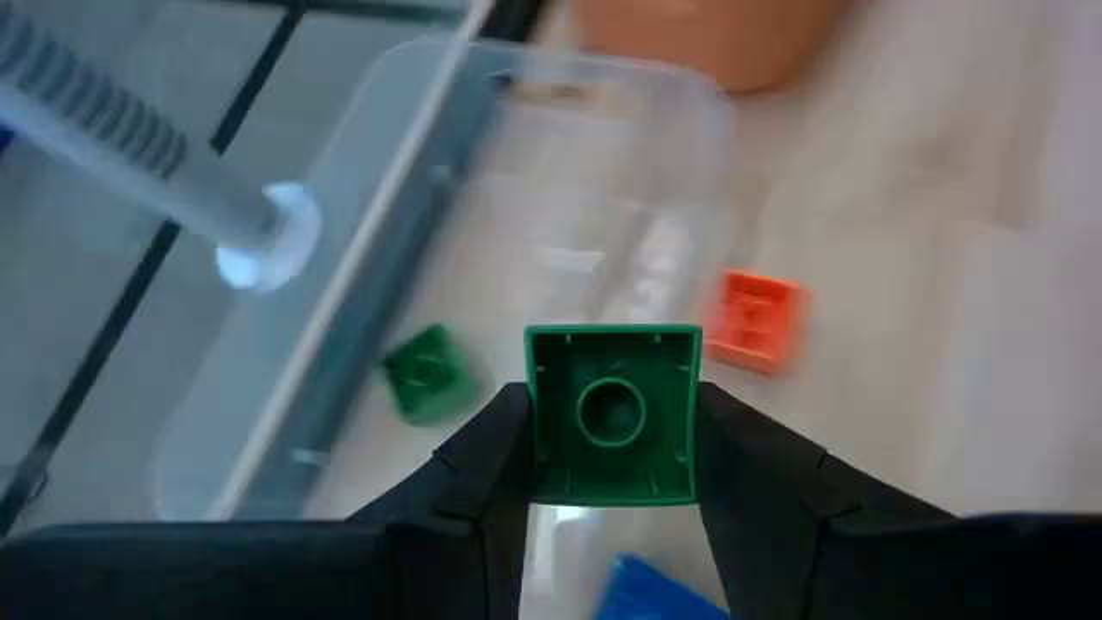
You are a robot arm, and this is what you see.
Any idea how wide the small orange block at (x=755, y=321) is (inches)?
Roughly 1.3 in.
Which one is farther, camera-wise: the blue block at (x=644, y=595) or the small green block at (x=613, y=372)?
The blue block.
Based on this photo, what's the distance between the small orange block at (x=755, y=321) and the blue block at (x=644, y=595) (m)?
Roughly 0.105 m.
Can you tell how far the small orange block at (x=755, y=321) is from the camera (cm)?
Roughly 20.9 cm.
